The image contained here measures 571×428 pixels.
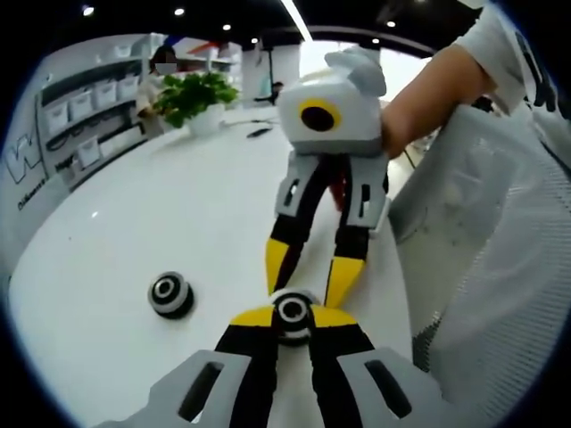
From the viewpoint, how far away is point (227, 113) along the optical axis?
1.262 m

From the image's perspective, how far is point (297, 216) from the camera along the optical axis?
15.0 centimetres

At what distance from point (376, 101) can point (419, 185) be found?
0.492 ft

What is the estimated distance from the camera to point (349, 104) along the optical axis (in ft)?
0.324

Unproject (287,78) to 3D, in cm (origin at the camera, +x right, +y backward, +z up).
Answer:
(-6.3, -373.5, 347.2)

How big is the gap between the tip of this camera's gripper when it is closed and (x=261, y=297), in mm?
43

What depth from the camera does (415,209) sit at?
211 millimetres

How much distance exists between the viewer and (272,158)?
393 mm

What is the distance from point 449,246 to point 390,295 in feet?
0.303

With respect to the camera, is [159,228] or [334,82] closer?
[334,82]

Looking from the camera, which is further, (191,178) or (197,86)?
(197,86)

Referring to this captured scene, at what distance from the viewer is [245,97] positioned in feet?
12.856

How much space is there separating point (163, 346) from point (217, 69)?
4.289 meters

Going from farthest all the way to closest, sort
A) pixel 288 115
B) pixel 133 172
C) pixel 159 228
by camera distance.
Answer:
pixel 133 172
pixel 159 228
pixel 288 115

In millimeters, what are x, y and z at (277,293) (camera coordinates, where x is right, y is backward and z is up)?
(-10, -134, -56)

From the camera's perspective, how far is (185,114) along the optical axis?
1.857ft

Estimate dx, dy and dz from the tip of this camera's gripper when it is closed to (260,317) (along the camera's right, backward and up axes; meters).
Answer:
(-0.019, 0.025, 0.006)

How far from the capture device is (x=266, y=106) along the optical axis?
1.897 m

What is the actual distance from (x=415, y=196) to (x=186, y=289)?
278mm

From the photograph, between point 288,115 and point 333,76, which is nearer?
point 333,76

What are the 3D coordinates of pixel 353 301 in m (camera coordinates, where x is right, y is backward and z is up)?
(0.053, -0.142, -0.069)

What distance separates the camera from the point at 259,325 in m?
0.083

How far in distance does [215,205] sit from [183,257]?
0.097 metres

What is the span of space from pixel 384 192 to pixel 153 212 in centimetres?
31.7

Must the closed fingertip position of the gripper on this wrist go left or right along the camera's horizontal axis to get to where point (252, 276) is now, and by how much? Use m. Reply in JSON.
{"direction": "left", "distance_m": 0.038}

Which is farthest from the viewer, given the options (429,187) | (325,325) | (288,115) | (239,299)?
(429,187)

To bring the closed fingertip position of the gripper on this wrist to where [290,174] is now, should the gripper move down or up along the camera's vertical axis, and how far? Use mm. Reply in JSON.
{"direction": "up", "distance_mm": 98}
